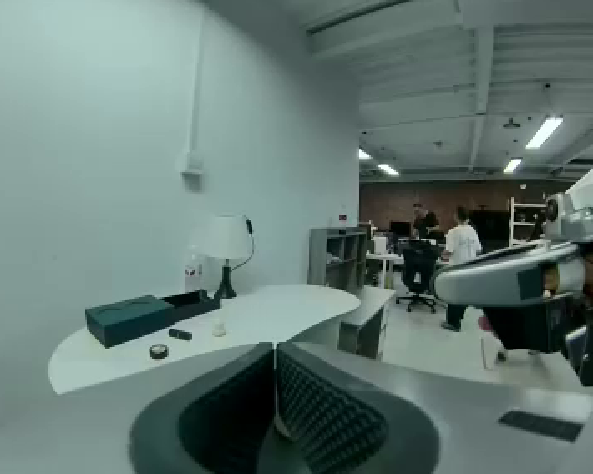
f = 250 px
I'm wondering how far the surface at (214,137) is from the surface at (44,197). In meters, please. Round it. -> 0.7 metres.
From where this photo was taken, how far away is the surface at (288,184) in meters? Round it. -> 1.5 metres.
Would you say the surface at (453,104) sits under 6.1 metres away from the camera? (yes/no) -> Yes.
Depth estimate for the surface at (276,271), please. In meters, please. Round it. -> 1.5 metres.
how far away is the surface at (214,137) from the camera in this shot
In meters, please. Round it. -> 1.1 metres.
What's the distance to the surface at (44,197) from the camera position in meters? Round it. -> 0.5 metres.
Could you work out the distance between the surface at (241,136) and the surface at (288,184) in meters? Round it. -> 0.5 metres.
